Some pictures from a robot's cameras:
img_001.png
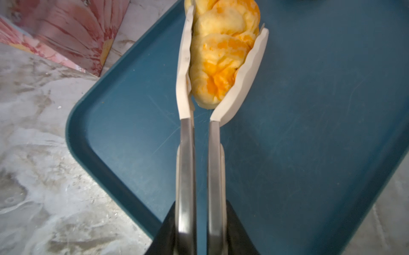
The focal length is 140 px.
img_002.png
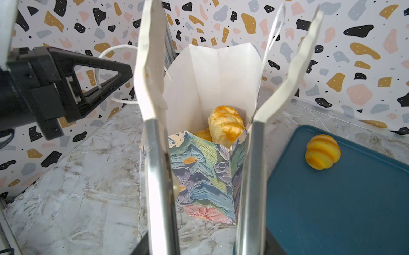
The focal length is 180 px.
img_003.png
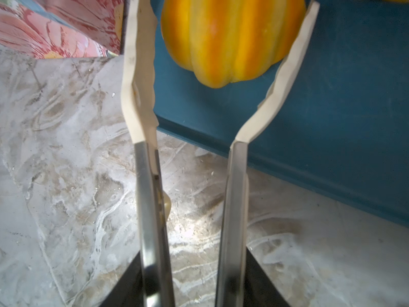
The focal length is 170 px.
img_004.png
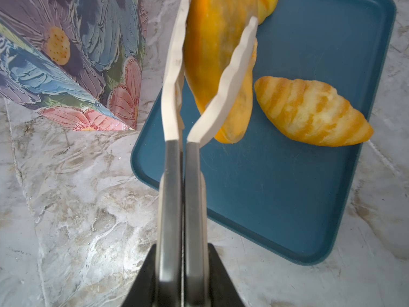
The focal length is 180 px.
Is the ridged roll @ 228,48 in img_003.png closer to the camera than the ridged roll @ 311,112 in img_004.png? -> yes
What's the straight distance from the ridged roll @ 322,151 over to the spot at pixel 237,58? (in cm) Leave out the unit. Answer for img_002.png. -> 28.4
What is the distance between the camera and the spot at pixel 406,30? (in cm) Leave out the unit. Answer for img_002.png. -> 34.9
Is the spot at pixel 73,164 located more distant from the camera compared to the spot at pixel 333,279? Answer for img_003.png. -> yes
